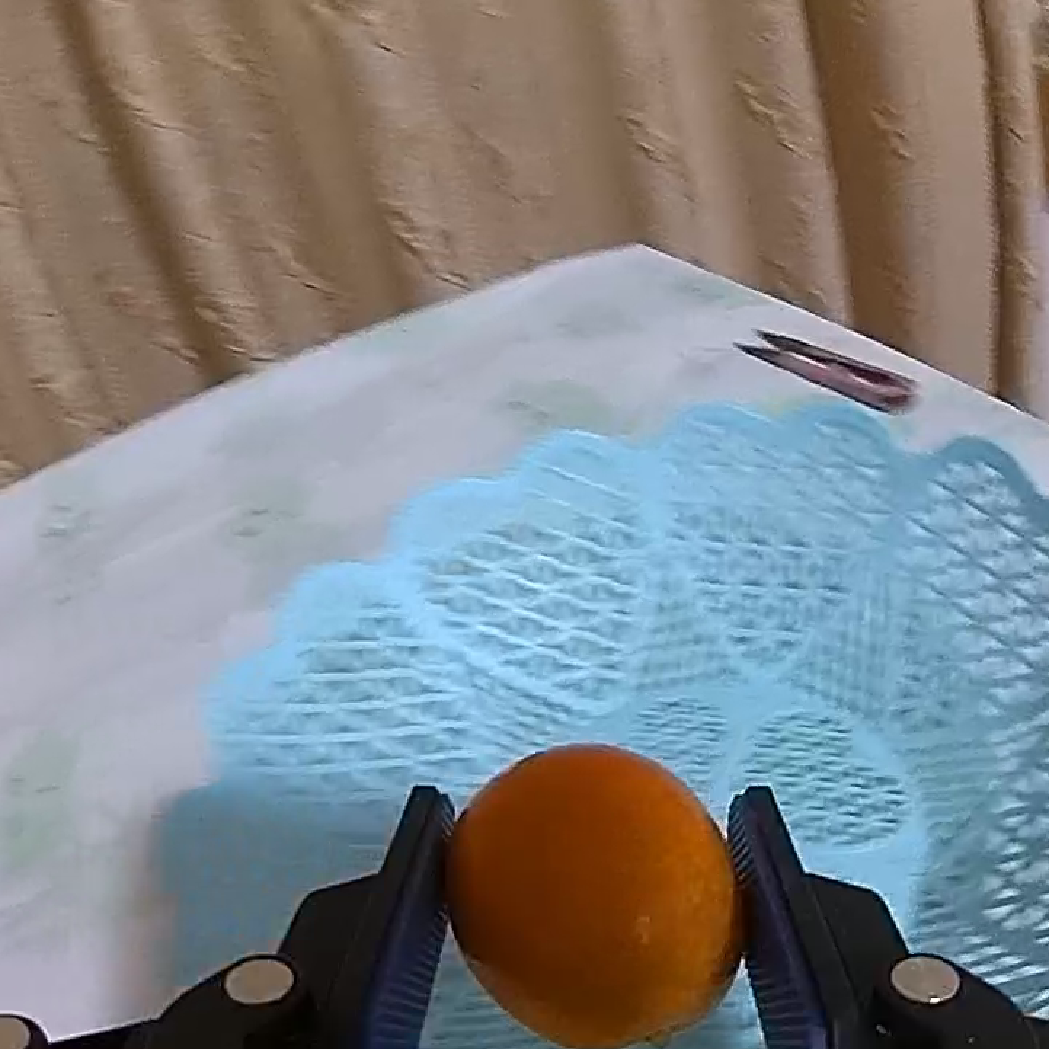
1. Tapping the light blue perforated plastic basket at [815, 611] on its left edge sends it which way, away from the centre or toward the centre of the image?
Away from the centre
2. Which half, top or bottom, does the light blue perforated plastic basket at [815, 611] occupy after the frame is given a three-quarter turn anticlockwise?
Bottom
